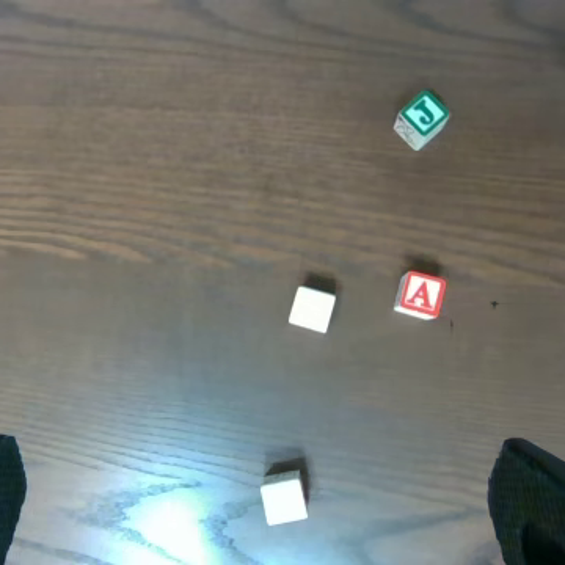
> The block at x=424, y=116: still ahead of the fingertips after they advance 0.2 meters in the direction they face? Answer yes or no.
yes
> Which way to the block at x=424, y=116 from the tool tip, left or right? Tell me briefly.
In the photo, the block at x=424, y=116 is found to the right of the gripper.
